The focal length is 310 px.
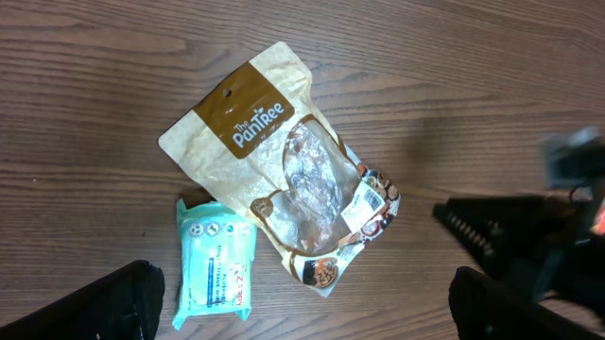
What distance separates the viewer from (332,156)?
0.30 meters

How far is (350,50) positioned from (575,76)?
0.34m

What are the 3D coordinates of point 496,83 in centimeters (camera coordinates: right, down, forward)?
(24.3, -11.0, 38.4)

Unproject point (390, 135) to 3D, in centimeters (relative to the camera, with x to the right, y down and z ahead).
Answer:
(10.0, -4.1, 35.3)

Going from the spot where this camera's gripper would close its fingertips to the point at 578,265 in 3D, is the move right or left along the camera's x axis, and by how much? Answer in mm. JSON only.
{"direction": "right", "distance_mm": 189}

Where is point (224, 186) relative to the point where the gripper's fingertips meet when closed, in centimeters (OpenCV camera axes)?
(-7.4, -1.9, 19.6)

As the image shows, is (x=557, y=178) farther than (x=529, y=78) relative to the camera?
No

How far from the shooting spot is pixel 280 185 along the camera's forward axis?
1.013 feet

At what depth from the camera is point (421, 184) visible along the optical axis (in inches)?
14.75

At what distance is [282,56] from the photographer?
0.30 meters

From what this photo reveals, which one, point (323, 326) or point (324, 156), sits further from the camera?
point (323, 326)

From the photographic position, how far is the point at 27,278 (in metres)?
0.27

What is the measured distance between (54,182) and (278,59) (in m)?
0.23

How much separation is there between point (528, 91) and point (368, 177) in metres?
0.27

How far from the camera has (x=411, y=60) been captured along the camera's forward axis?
1.136 feet

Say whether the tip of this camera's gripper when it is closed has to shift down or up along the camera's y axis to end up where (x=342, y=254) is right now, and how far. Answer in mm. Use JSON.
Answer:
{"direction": "down", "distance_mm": 53}

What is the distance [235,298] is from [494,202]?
0.25m

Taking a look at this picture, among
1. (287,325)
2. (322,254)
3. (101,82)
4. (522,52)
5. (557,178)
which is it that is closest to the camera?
(557,178)

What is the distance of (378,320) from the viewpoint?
15.25 inches

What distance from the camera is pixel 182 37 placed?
0.28 metres

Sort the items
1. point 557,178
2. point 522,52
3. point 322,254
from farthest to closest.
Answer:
point 522,52
point 322,254
point 557,178

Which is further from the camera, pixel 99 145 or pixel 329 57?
pixel 329 57

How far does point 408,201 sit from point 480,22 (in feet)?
0.76

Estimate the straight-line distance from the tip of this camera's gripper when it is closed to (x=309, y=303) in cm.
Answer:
28.7

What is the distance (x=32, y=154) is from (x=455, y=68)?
1.438 ft

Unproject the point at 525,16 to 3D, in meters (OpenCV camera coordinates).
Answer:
(0.278, -0.194, 0.382)

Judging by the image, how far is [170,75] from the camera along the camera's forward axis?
28.0 centimetres
